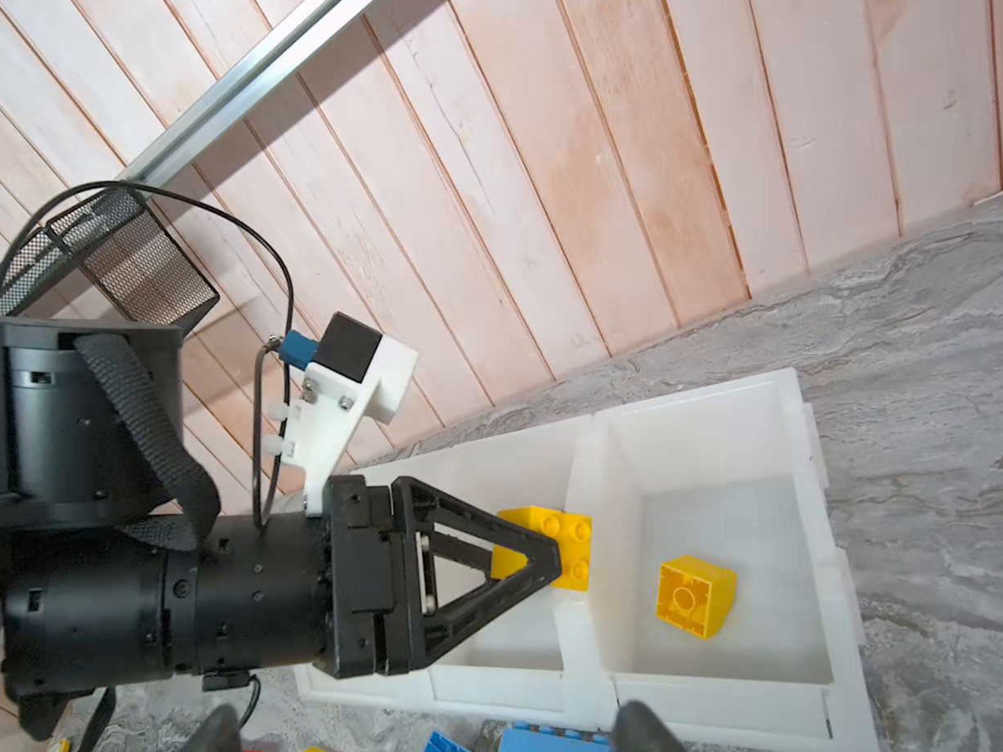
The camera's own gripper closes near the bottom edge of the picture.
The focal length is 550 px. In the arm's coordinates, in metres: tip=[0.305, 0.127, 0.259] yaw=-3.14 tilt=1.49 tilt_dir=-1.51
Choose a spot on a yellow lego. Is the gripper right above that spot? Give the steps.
Yellow lego: at (696, 598)
Spot straight below the gripper: below the image
Error right in the image ≈ 0.045 m
Error up in the image ≈ 0.160 m
Image right, in the arm's axes = (cos(yaw), sin(yaw)) = (cos(-3.14), sin(-3.14)) = (-1.000, -0.002)
Image up, in the arm's axes = (-sin(yaw), cos(yaw)) = (0.002, -1.000)
Move = error right * image right + error up * image up = 0.045 * (-1.000, -0.002) + 0.160 * (0.002, -1.000) = (-0.045, -0.160) m
Goal = tip + move = (0.305, 0.127) + (-0.045, -0.160) = (0.260, -0.033) m
Distance to move = sqrt((-0.045)^2 + (-0.160)^2) = 0.166 m
Lined up (within 0.02 m)? 0.166 >= 0.02, so no
